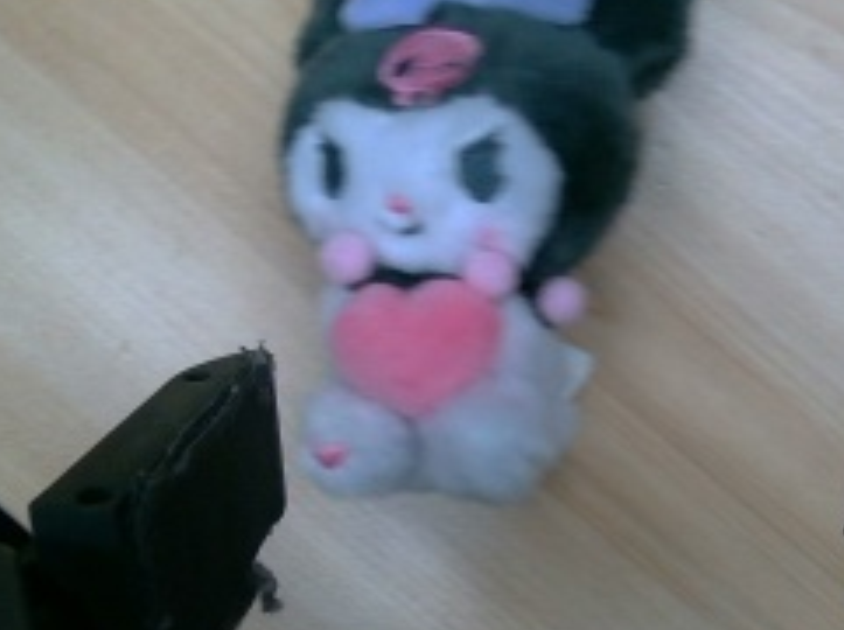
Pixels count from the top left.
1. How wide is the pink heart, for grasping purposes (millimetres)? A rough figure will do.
~29 millimetres
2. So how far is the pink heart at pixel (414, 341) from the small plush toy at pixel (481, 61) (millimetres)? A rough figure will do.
~51 millimetres
